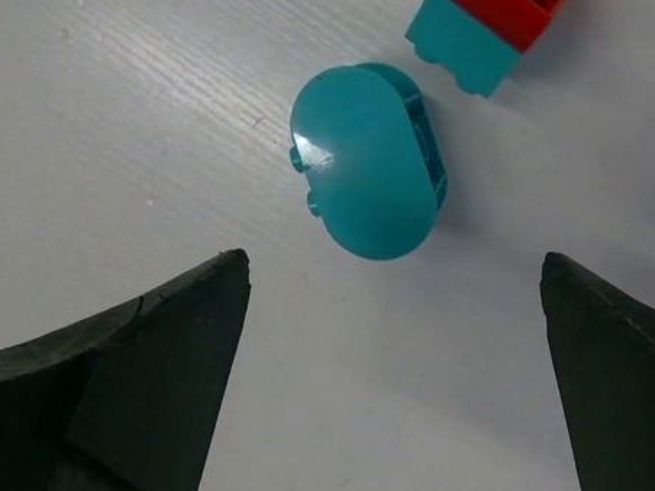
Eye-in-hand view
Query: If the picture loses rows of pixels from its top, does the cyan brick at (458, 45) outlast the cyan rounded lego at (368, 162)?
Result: no
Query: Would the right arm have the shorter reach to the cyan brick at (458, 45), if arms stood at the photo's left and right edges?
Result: yes
